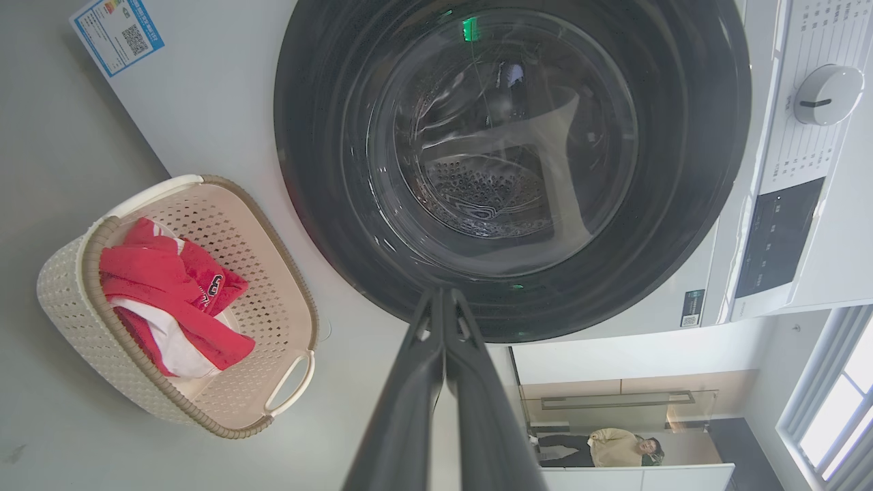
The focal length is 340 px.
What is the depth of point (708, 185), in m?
0.303
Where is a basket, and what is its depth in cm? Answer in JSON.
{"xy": [69, 286], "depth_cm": 23.3}
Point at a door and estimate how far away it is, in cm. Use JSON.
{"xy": [682, 205], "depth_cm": 32.4}
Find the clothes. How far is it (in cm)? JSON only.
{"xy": [157, 279], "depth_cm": 30.9}
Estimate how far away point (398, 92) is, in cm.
35.0
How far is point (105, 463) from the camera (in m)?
0.325
